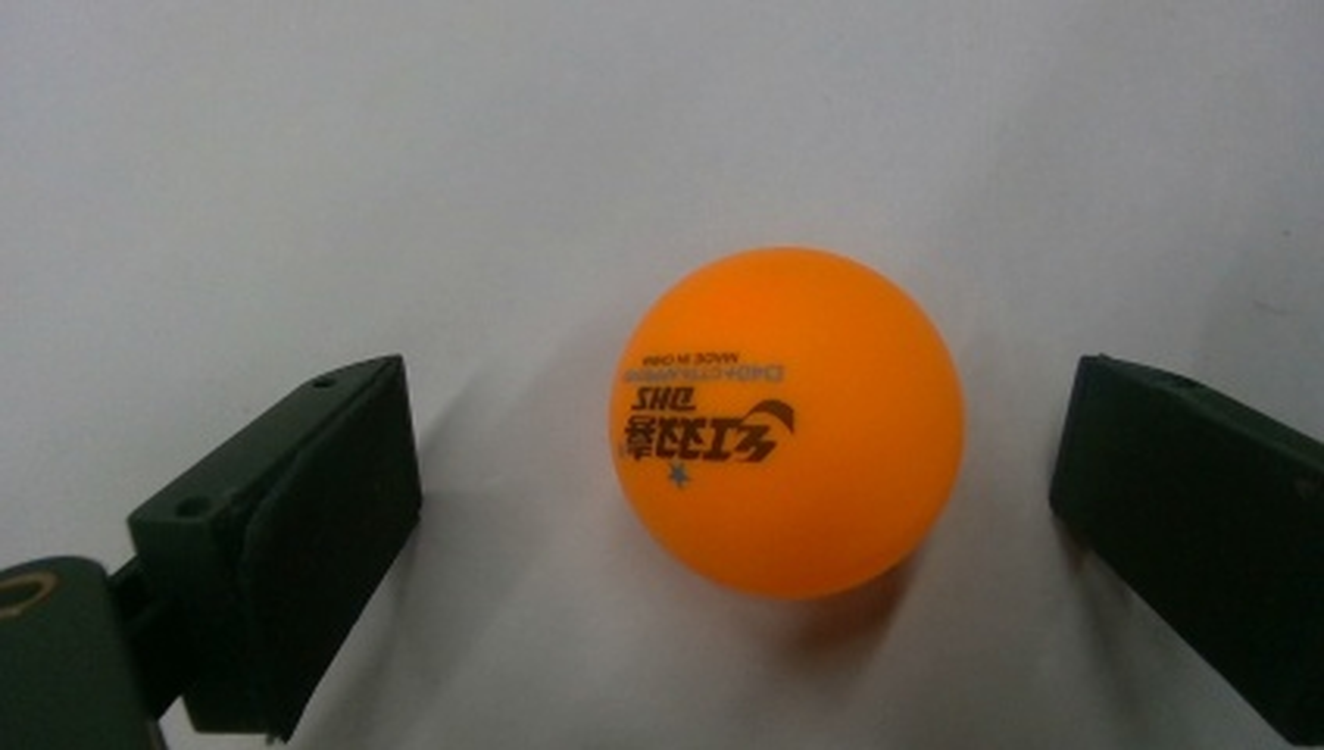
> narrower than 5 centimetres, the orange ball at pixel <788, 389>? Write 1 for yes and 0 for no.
1
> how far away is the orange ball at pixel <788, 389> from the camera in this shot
62 millimetres
